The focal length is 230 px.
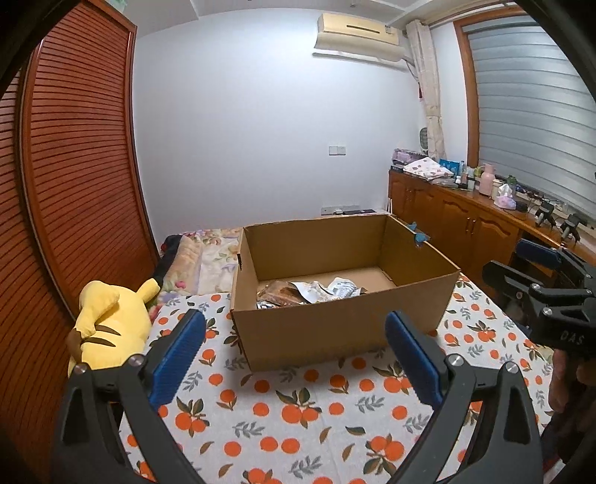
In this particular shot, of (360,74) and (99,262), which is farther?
(360,74)

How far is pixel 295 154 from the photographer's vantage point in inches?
78.02

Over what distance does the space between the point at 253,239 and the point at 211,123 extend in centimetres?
179.5

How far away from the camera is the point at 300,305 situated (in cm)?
22.7

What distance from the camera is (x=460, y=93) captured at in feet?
4.192

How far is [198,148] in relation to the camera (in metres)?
1.787

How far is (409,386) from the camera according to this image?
0.236m

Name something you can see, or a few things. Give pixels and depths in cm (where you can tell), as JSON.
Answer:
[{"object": "orange-print cloth", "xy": [298, 416], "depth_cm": 21.8}, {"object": "cluttered wooden sideboard", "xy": [465, 216], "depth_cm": 126.2}, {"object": "slatted wooden wardrobe", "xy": [75, 167]}, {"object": "open cardboard box", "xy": [335, 328], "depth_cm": 25.4}, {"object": "yellow plush toy", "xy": [108, 324], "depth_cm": 41.0}]

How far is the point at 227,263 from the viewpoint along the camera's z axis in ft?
3.561

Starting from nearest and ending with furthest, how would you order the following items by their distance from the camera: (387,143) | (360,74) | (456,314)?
(456,314) → (360,74) → (387,143)

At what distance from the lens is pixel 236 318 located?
0.742 feet

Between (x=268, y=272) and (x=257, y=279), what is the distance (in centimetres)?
2.8

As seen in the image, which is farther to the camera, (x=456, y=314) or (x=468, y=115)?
(x=468, y=115)

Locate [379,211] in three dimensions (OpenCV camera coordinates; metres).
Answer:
(0.894, -0.385, 2.335)

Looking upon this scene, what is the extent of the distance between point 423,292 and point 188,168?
2.111 metres

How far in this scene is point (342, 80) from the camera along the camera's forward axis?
5.600 feet

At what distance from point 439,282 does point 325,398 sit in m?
0.208

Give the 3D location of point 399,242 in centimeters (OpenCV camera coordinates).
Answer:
(20.3, -1.0, 41.8)
